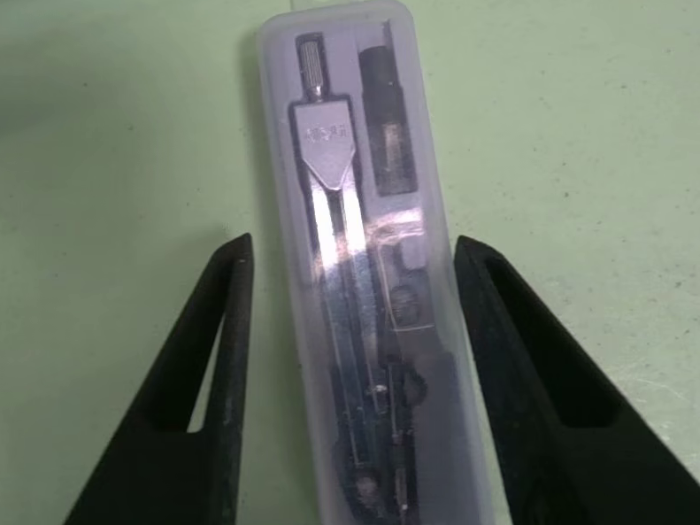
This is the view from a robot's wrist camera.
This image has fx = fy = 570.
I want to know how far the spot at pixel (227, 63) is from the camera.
140 mm.
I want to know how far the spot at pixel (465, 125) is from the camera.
141 mm.
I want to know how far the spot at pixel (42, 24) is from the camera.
138 mm.
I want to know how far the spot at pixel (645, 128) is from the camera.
143 mm.
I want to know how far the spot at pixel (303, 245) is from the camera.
128 mm.
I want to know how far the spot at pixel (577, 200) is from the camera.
141 mm.
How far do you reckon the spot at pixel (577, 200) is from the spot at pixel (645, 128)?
24 mm.
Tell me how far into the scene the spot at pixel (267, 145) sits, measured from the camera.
139 mm.
